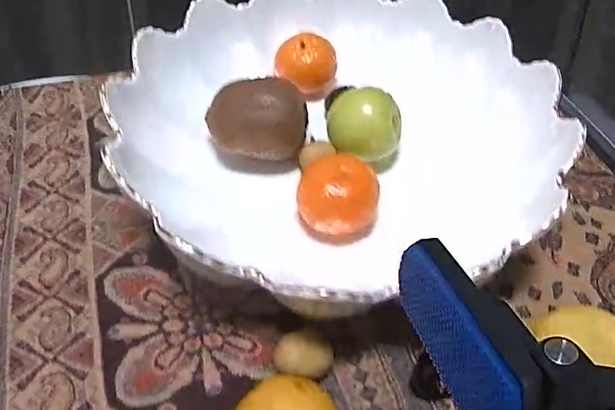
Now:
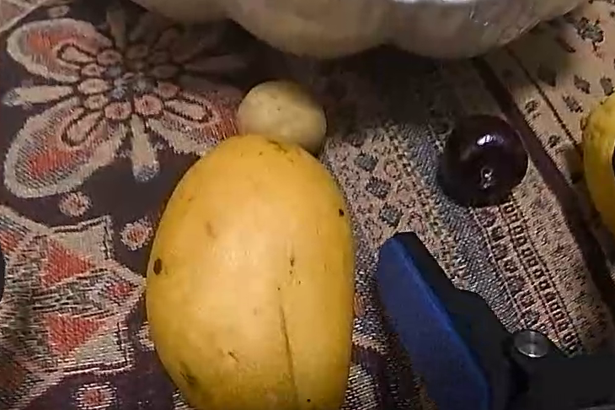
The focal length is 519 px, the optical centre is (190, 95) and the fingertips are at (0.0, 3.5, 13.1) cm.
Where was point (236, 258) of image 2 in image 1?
out of view
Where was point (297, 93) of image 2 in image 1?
[314, 338]
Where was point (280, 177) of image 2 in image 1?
[299, 409]
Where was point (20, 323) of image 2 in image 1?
out of view
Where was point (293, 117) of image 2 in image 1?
[310, 358]
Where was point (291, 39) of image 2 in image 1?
[310, 314]
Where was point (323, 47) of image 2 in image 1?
[334, 316]
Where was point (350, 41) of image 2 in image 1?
[349, 314]
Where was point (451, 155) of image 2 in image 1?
[419, 369]
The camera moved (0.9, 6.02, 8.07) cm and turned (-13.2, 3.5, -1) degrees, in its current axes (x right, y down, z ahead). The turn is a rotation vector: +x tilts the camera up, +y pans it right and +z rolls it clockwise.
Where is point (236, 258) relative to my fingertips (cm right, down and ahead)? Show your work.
In image 1: out of view, so can't triangulate
Estimated depth ≈ 10.4 cm
Right of the camera ≈ 1.0 cm
Down from the camera ≈ 3.4 cm
Offset = (right, down, depth) − fingertips = (1.0, 3.4, 10.4) − (0.0, 3.5, 13.1) = (1.0, -0.1, -2.7) cm
Between the fingers? maybe
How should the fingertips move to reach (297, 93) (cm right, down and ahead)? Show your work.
In image 1: (314, 338)
Lens distortion: too large to triangulate
Estimated depth ≈ 15.1 cm
Right of the camera = (x − centre x) × depth / focal length = (297 − 190) × 15.1 / 519 = 3.1 cm
Down from the camera = (y − centre y) × depth / focal length = (93 − 95) × 15.1 / 519 = -0.1 cm
Offset = (right, down, depth) − fingertips = (3.1, -0.1, 15.1) − (0.0, 3.5, 13.1) = (3.1, -3.6, 2.0) cm
Between the fingers? no
